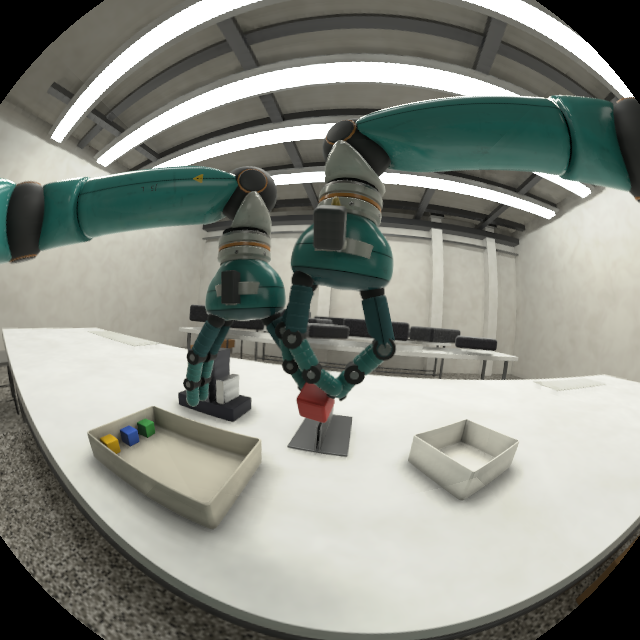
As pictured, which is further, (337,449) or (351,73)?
(351,73)

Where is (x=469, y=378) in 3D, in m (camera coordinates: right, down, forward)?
(3.433, 1.343, 4.461)

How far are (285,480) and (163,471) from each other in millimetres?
197

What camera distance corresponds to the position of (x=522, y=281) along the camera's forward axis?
4447 millimetres

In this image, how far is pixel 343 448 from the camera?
1.359 ft

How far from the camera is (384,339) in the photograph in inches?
7.38

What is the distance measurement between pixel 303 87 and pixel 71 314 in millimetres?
5041

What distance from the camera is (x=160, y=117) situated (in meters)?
1.743

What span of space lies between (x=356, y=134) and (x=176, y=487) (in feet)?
1.550

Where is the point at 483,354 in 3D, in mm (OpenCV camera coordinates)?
(1922, 405, 2245)

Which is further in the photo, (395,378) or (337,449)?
(395,378)

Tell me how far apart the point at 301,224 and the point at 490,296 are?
5.234 metres

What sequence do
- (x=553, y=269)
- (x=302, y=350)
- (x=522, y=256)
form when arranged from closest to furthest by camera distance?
(x=302, y=350), (x=553, y=269), (x=522, y=256)

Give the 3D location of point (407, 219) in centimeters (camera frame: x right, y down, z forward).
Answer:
(214.0, -245.8, 504.8)

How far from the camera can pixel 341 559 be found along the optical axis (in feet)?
0.509

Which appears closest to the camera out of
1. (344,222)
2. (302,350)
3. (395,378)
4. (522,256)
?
(344,222)

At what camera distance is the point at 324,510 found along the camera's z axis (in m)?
0.241

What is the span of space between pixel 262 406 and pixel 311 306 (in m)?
5.165

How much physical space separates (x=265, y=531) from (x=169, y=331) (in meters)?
6.397

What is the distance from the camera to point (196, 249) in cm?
600.0

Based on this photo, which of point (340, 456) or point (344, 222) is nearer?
point (344, 222)

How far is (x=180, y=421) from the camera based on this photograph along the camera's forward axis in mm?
367

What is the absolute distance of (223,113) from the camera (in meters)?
2.251
